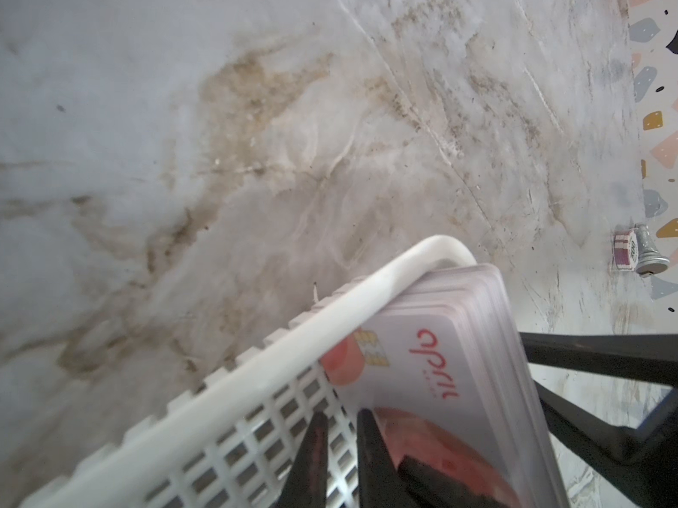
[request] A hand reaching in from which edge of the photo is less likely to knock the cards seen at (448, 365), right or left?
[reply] Left.
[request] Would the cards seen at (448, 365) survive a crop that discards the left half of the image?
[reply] Yes.
